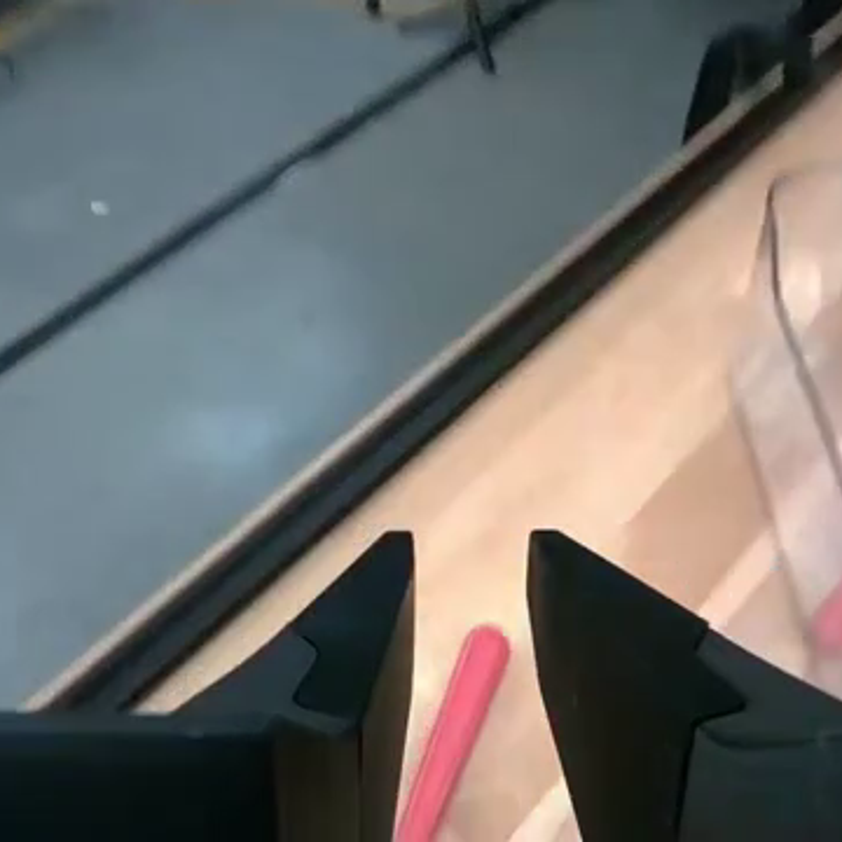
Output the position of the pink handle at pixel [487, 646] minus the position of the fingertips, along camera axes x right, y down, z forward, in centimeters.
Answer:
(2.8, 7.3, 21.0)
